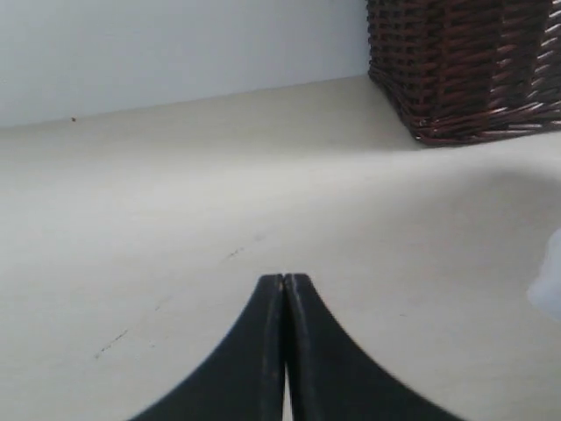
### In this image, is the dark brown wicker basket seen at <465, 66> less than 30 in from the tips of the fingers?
Yes

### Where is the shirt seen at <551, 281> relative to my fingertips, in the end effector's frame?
Right by 7.8 in, down by 4.0 in, forward by 6.9 in

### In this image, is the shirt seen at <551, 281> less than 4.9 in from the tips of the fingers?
No

